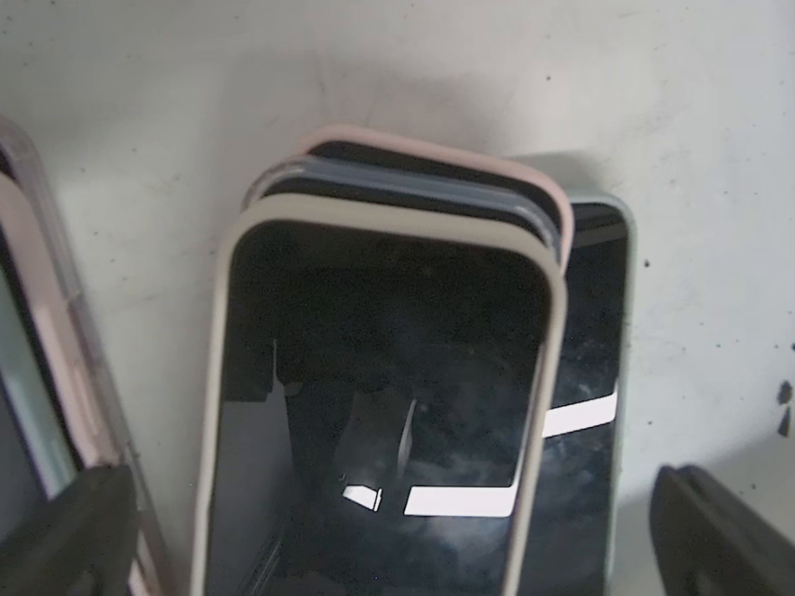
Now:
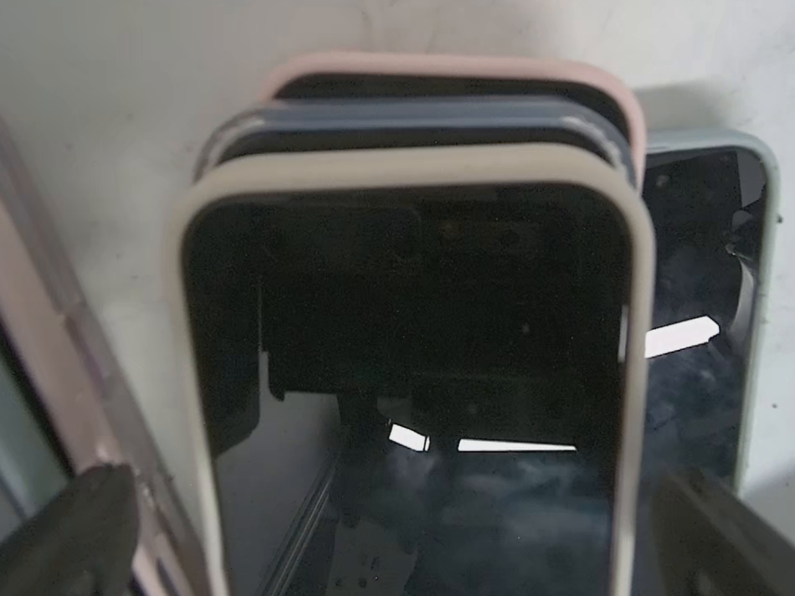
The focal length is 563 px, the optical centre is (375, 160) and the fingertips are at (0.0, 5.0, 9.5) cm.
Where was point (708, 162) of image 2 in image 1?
[584, 214]
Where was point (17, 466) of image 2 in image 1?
[29, 411]
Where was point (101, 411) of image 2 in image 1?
[91, 385]
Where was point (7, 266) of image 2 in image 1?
[34, 258]
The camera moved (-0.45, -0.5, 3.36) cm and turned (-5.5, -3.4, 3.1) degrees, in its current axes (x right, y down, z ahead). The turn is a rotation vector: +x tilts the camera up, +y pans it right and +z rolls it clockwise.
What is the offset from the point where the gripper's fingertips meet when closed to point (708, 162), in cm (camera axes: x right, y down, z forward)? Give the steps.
In image 1: (584, 214)
Lens distortion: small
With the camera's turn undone = (584, 214) rotated by (5.5, 3.4, -3.1) degrees = (623, 148)
Shift in x = 623 - 708 = -85 px
Pixels from centre = 623 - 375 = 248 px
Depth = (focal length × move right - pixels from centre × move ahead) / shift = (563 × (-0.45) - 248 × 3.36) / (-85) = (-253.35 - 833.28) / (-85) = -1086.63 / (-85) = 12.8 cm
Right of the camera = (x - centre x) × depth / focal length = (708 - 375) × 12.8 / 563 = 7.6 cm
Down from the camera = (y - centre y) × depth / focal length = (162 - 160) × 12.8 / 563 = 0.0 cm
From the fingertips = (right, down, depth) - fingertips = (7.6, 0.0, 12.8) - (0.0, 5.0, 9.5) = (7.6, -5.0, 3.3) cm
Between the fingers? no
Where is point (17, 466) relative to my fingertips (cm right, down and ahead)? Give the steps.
In image 1: (29, 411)
Lens distortion: small
With the camera's turn undone = (29, 411) rotated by (5.5, 3.4, -3.1) degrees = (97, 358)
Shift in y = 358 - 466 = -108 px
Pixels from centre = 358 - 160 = 198 px
Depth = (focal length × move down - pixels from centre × move ahead) / shift = (563 × (-0.5) - 198 × 3.36) / (-108) = (-281.5 - 665.28) / (-108) = -946.78 / (-108) = 8.8 cm
Right of the camera ≈ -5.6 cm
Down from the camera ≈ 4.5 cm
From the fingertips = (right, down, depth) - fingertips = (-5.6, 4.5, 8.8) - (0.0, 5.0, 9.5) = (-5.6, -0.5, -0.7) cm
Between the fingers? no
